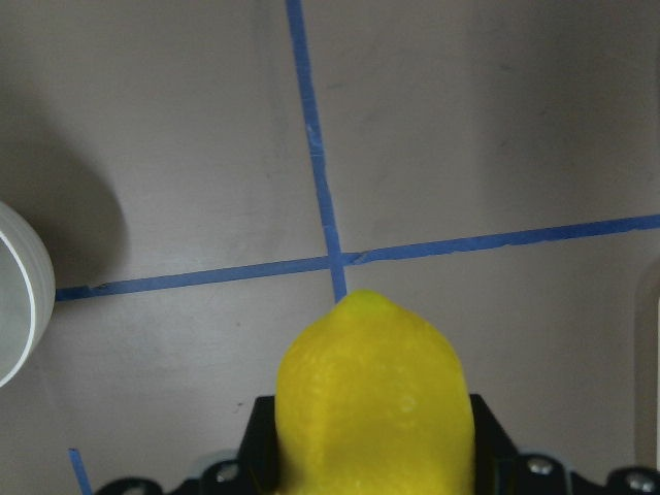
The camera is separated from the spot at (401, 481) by 12.7 centimetres.
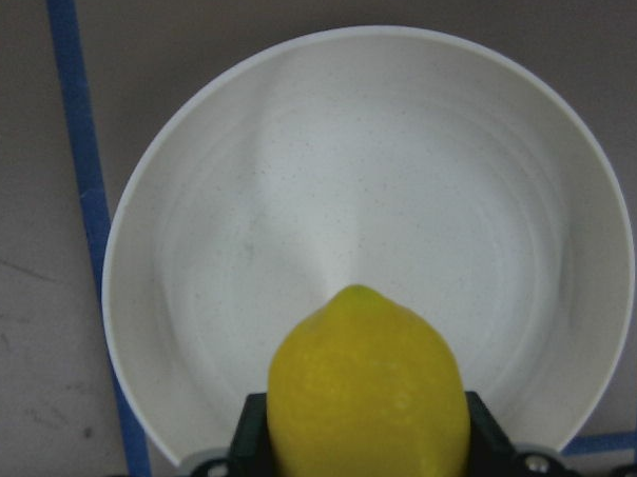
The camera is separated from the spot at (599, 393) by 19.7 centimetres.
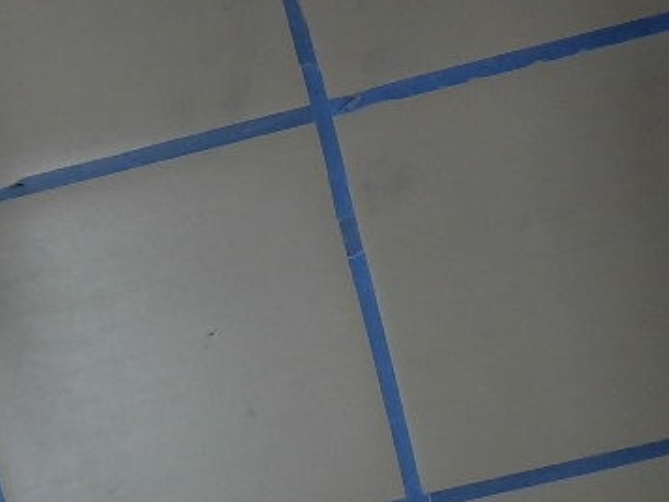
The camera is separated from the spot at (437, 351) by 51.0 centimetres.
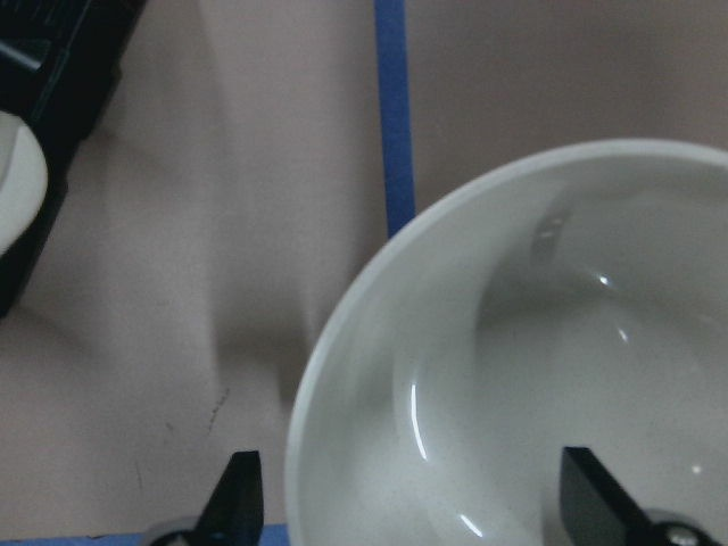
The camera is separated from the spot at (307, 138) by 17.7 centimetres.
